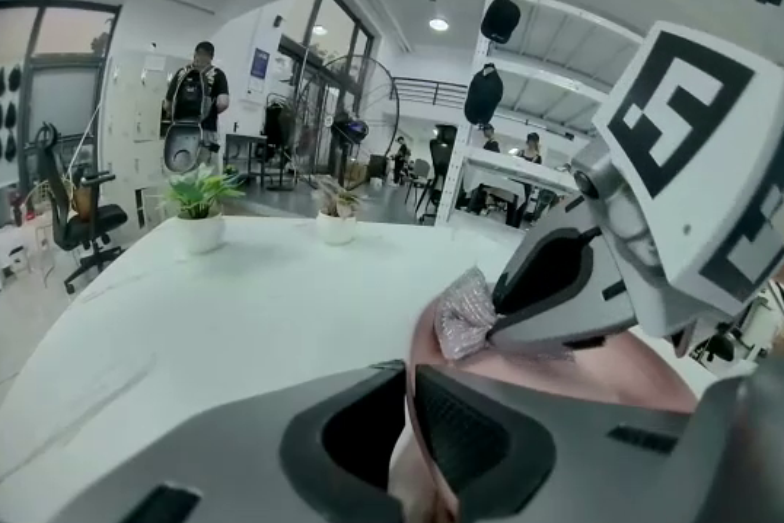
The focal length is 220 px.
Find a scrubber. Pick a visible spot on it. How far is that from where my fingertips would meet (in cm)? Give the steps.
Where the fingertips would meet: at (423, 360), depth ~ 11.0 cm
Scrubber: at (464, 316), depth ~ 15.7 cm
Forward = object depth - fingertip depth = 15.7 - 11.0 = 4.7 cm
Right of the fingertips ~ 3.4 cm
Down from the fingertips ~ -1.1 cm
Distance = sqrt(forward**2 + right**2 + down**2) = sqrt(4.7**2 + 3.4**2 + (-1.1)**2) = 5.9 cm
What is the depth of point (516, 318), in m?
0.13
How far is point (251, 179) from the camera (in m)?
2.90
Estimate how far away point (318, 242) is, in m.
0.31
